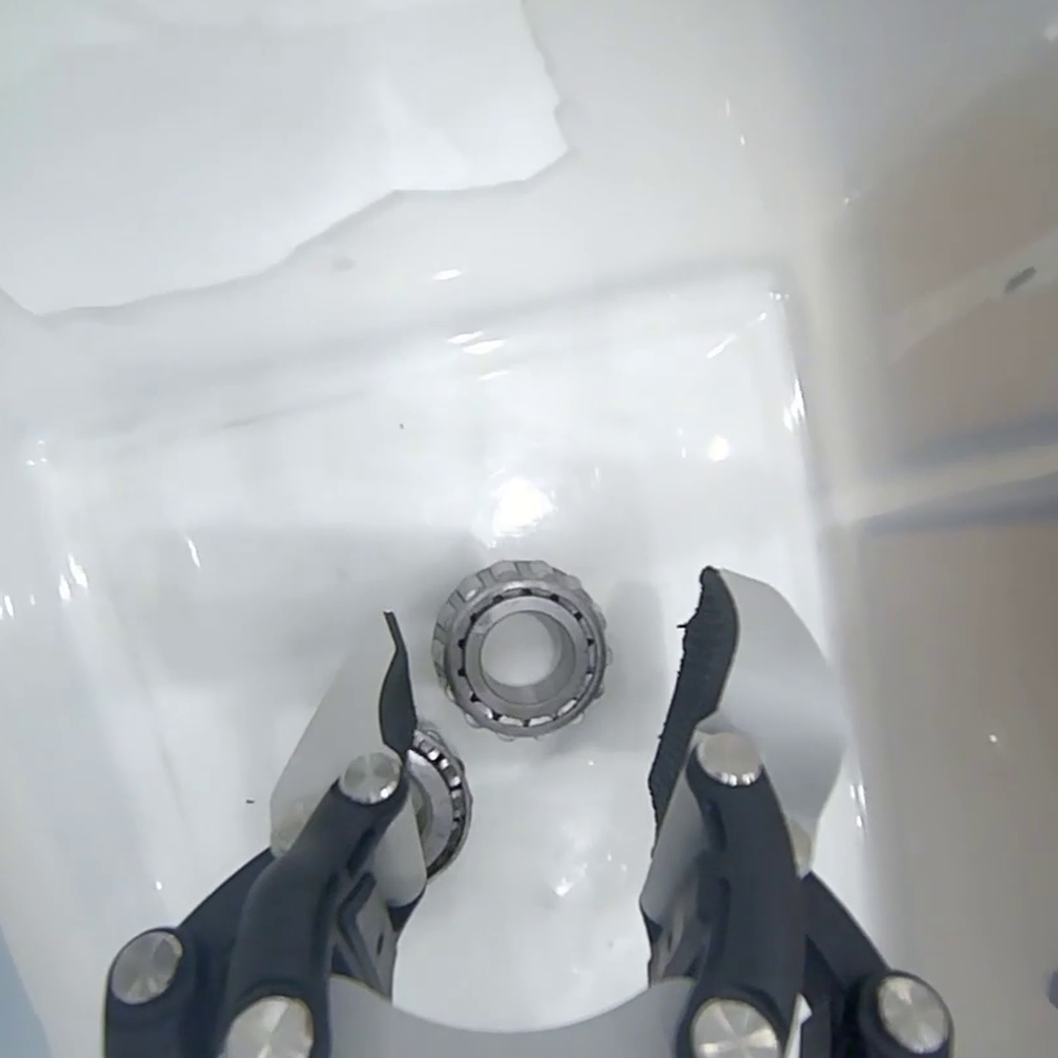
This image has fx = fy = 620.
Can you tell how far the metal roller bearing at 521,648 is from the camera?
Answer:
138 millimeters
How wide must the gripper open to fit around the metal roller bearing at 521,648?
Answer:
35 millimeters
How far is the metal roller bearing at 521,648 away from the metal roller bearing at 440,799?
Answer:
37 millimeters
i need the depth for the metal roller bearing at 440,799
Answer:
131 millimeters
